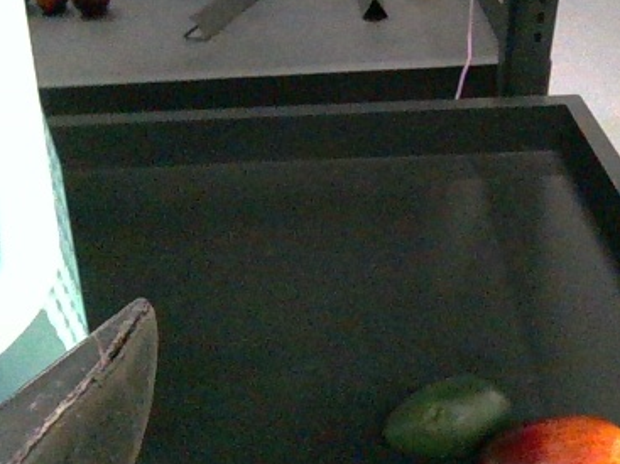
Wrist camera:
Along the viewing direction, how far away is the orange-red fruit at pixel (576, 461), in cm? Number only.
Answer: 46.2
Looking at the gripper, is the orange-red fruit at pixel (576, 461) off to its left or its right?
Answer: right
